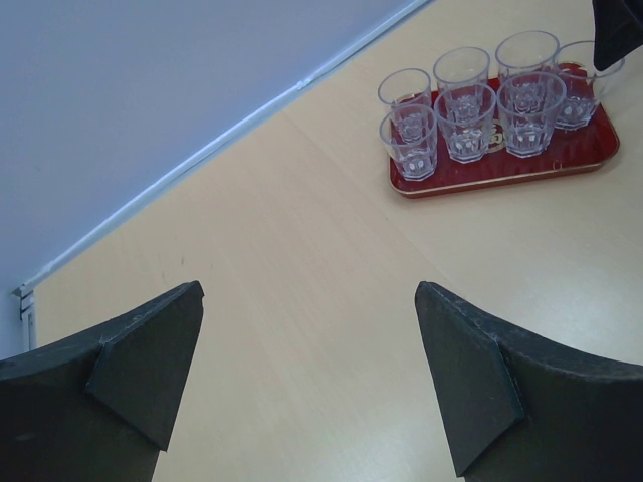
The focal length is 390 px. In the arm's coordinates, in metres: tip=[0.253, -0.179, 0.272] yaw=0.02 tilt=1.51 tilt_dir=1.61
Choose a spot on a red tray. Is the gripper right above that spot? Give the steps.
Red tray: pixel (579, 151)
Spot straight below the gripper: (415, 423)
Gap right in the image ≈ 0.216 m
Gap up in the image ≈ 0.254 m
Image right, in the arm's axes = (cos(yaw), sin(yaw)) = (cos(0.02), sin(0.02)) = (1.000, 0.020)
Image up, in the arm's axes = (-sin(yaw), cos(yaw)) = (-0.020, 1.000)
Move = gap right × image right + gap up × image up = 0.216 × (1.000, 0.020) + 0.254 × (-0.020, 1.000) = (0.211, 0.258) m
New position = tip + move = (0.253, -0.179) + (0.211, 0.258) = (0.464, 0.079) m
Distance to move = √(0.211² + 0.258²) = 0.333 m
Lined up (within 0.02 m)? 0.333 ≥ 0.02, so no
